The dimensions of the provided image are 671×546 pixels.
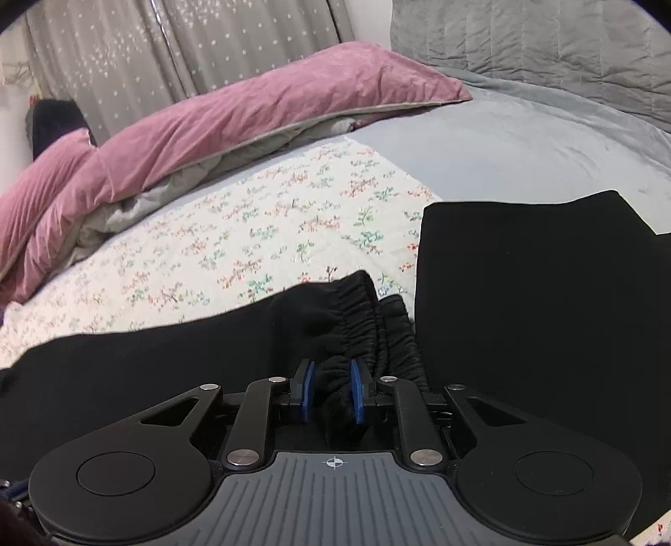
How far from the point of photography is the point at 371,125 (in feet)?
2.135

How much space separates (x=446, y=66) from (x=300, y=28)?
139.8 cm

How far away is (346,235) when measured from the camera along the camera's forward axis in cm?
35.0

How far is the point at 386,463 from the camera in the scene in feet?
0.180

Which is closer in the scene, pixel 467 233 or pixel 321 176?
pixel 467 233

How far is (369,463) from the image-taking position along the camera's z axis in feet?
0.180

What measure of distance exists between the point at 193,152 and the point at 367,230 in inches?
20.06

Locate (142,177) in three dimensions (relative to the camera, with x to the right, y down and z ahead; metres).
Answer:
(-0.464, -0.268, 0.596)

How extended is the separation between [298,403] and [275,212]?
392 mm

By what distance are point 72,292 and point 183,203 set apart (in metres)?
0.325

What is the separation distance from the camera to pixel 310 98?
612 mm

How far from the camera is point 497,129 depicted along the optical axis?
19.37 inches

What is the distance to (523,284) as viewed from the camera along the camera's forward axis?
203mm

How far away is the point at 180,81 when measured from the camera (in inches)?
62.60

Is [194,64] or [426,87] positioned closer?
[426,87]

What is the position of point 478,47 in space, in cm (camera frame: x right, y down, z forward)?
(44.6, -76.5, 67.0)

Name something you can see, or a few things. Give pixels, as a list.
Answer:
- gathered waistband (357, 318)
